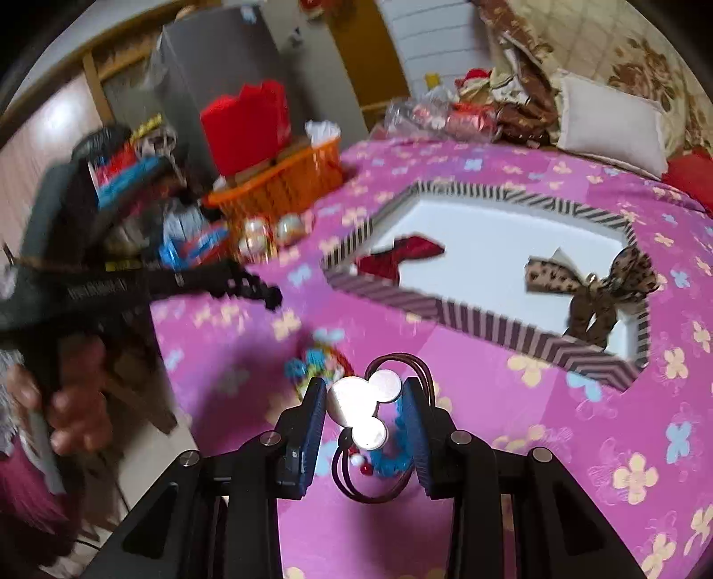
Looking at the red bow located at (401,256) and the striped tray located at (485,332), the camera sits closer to the striped tray.
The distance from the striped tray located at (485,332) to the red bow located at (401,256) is 0.141 meters.
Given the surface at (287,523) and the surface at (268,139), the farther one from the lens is the surface at (268,139).
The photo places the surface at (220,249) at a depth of 0.411 meters.
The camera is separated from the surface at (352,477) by 0.170 meters.
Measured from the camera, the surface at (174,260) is 0.425 meters away.
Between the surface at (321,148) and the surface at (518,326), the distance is 0.522 meters.
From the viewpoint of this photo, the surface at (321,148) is 0.496 meters away.
